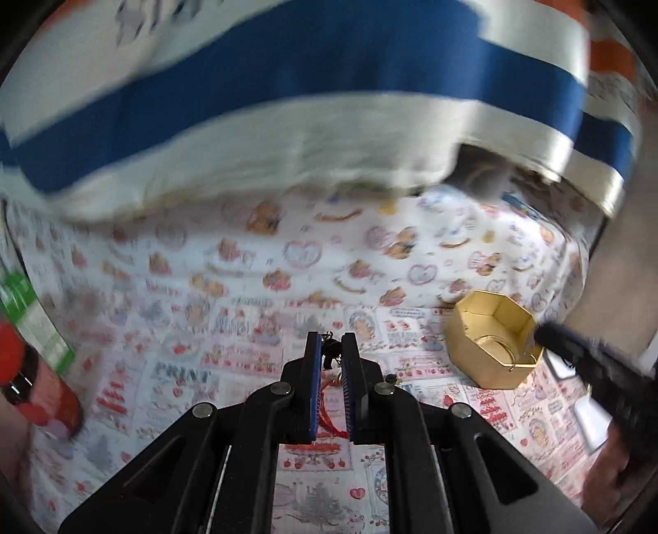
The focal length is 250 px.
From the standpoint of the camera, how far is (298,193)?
202 millimetres

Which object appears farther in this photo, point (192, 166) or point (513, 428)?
point (513, 428)

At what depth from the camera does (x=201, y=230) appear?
210 mm

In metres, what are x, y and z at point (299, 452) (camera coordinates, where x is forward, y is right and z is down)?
(0.139, -0.019, 0.120)

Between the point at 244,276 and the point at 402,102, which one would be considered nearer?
the point at 402,102

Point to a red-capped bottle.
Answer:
[37,390]

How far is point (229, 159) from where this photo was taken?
0.122 m

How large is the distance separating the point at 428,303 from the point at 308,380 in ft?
0.801

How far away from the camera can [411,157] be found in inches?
4.50

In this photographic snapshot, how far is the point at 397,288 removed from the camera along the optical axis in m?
0.272

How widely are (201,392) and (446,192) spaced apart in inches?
11.04

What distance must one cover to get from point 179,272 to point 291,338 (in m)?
0.135

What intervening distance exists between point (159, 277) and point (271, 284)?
12.7 centimetres

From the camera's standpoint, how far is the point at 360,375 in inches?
3.39

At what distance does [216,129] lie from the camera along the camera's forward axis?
0.371ft

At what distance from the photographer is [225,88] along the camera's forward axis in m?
0.102

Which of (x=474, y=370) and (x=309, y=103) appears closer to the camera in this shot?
(x=309, y=103)

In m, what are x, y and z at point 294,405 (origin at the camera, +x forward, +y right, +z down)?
(0.074, -0.011, 0.043)
